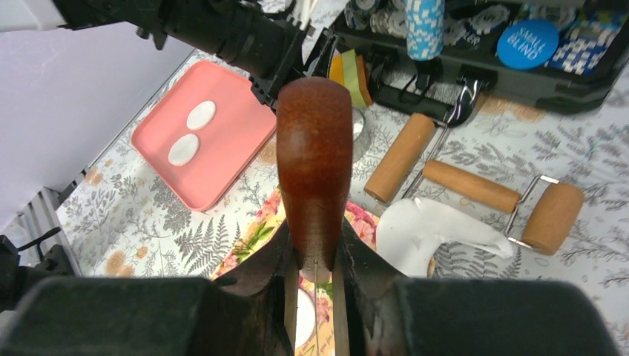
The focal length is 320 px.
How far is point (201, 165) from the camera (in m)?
0.512
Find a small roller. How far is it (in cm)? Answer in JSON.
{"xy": [558, 207], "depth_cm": 26.3}
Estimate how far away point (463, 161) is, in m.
0.344
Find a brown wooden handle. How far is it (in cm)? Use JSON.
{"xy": [483, 190], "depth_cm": 29.8}
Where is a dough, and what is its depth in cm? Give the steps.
Pixel: (184, 148)
Edges: (170, 163), (197, 137)
Size in the image = √((197 − 170)² + (163 − 137)²) = 37 px
True size ≈ 6.3 cm
Depth = focal length × true size / size in the image = 320 × 6.3 / 37 = 54.5 cm
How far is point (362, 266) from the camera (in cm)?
8.5
